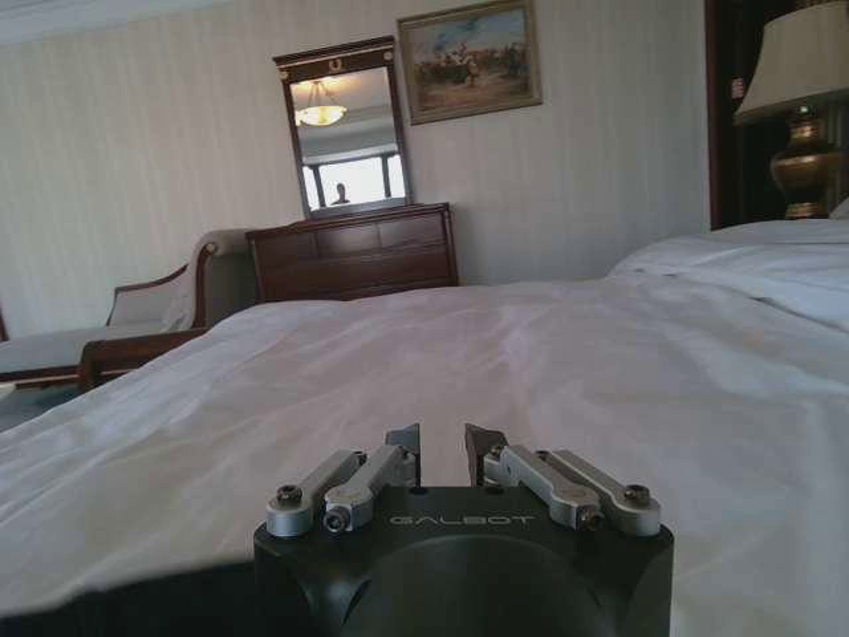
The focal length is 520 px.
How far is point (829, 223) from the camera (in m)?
1.053
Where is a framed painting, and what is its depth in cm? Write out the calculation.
Pixel: (470, 60)
Edges: (404, 71), (535, 50)
Size in pixels = √((535 − 404)² + (71 − 50)²) = 133 px
Actual size ≈ 77.1 cm
Distance = focal length × actual size ÷ size in pixels = 520 × 77.1 ÷ 133 = 301.4 cm
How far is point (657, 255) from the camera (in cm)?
119.7
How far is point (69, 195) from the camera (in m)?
3.415
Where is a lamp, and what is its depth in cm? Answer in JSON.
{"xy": [801, 105], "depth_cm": 175.7}
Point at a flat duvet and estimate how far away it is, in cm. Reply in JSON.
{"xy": [531, 358], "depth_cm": 60.6}
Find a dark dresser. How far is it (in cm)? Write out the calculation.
Pixel: (350, 252)
Edges: (255, 268), (453, 242)
Size in pixels = √((453 − 255)² + (268 − 242)²) = 200 px
Actual size ≈ 112.2 cm
Distance = focal length × actual size ÷ size in pixels = 520 × 112.2 ÷ 200 = 291.7 cm
